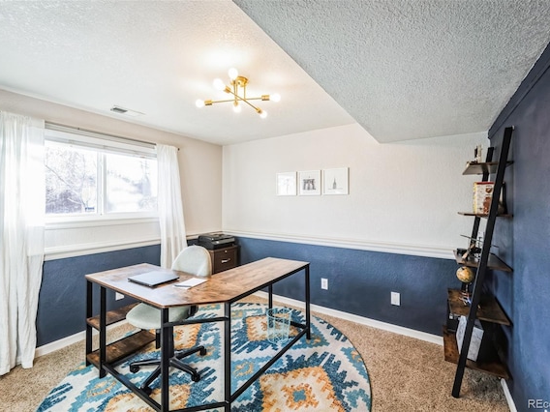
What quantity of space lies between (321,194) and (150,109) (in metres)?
2.15

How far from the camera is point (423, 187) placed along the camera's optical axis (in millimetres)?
2722

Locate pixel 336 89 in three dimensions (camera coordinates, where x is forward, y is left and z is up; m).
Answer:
(1.67, -0.39, 0.73)

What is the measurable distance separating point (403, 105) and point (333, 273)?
203 centimetres

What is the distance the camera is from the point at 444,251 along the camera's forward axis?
2.55 m

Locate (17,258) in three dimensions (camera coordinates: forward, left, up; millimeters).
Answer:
(2316, 2173, -447)

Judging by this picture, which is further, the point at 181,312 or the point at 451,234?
the point at 451,234

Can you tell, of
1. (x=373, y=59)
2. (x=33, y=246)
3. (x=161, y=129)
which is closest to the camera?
(x=373, y=59)

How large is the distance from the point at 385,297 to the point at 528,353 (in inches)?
56.7

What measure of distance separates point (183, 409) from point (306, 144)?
296 centimetres

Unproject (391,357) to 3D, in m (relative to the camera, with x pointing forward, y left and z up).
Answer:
(2.33, -1.03, -1.34)

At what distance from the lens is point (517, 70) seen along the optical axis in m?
1.38

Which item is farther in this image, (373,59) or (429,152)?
(429,152)

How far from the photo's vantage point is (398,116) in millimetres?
2110

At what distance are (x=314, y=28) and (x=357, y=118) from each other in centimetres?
119

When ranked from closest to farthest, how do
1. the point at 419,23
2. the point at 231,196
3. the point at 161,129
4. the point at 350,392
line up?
the point at 419,23 < the point at 350,392 < the point at 161,129 < the point at 231,196

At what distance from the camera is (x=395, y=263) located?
281cm

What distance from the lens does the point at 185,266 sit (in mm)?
2400

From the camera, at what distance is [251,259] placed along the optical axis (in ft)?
13.1

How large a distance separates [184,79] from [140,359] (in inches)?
92.5

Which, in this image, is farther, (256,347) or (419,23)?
(256,347)

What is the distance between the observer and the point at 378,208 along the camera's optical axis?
300 centimetres

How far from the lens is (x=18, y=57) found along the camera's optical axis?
184 centimetres
